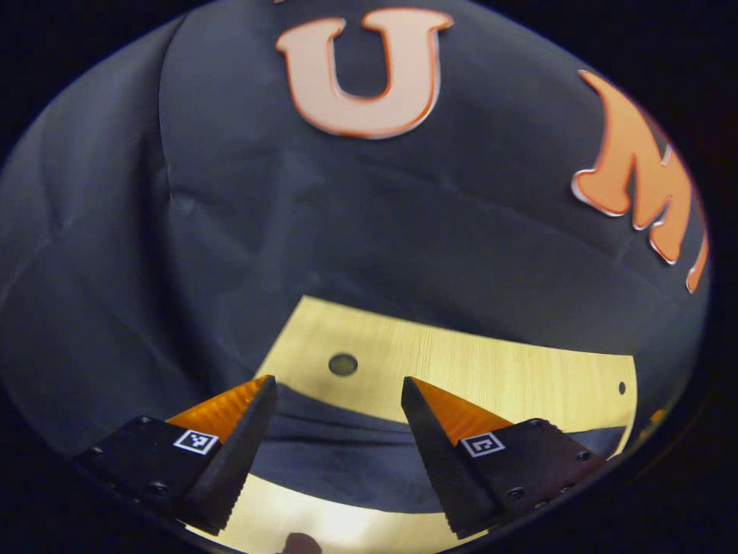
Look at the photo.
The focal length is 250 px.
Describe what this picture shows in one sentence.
A two-jawed gripper with orange inner parts is in front of flat gold-coloured pieces and dark fabric bearing large orange and pale letters.

For this image, determine the depth of the spot at (x=140, y=282).
Approximately 431 mm.

How big is the depth gap between the point at (x=480, y=377) and the point at (x=334, y=454)?
150 mm behind.

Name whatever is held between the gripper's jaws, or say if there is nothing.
Nothing is held

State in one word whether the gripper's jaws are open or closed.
Open

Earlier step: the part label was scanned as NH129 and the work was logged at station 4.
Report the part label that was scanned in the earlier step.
The scanned part label was NH129.

Estimate how far from the lens the spot at (x=468, y=243) is.
Around 449 mm.

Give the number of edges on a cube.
Twelve edges

Need depth of the spot at (x=173, y=364) from the camera.
Looks like 577 mm.

